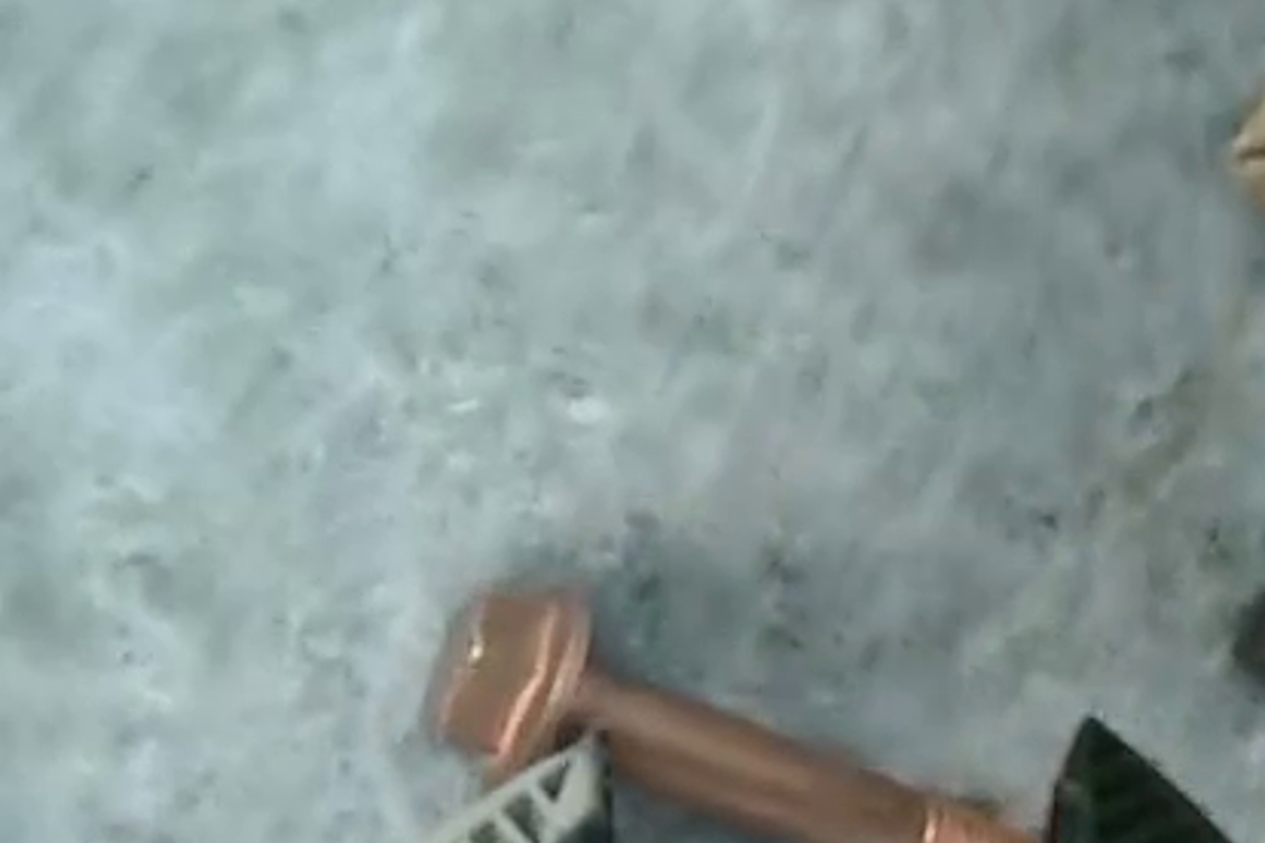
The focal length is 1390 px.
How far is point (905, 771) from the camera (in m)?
0.146
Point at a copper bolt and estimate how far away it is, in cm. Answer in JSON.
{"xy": [520, 682], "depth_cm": 12.6}
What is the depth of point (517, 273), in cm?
13.0
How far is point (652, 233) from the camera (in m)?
0.131
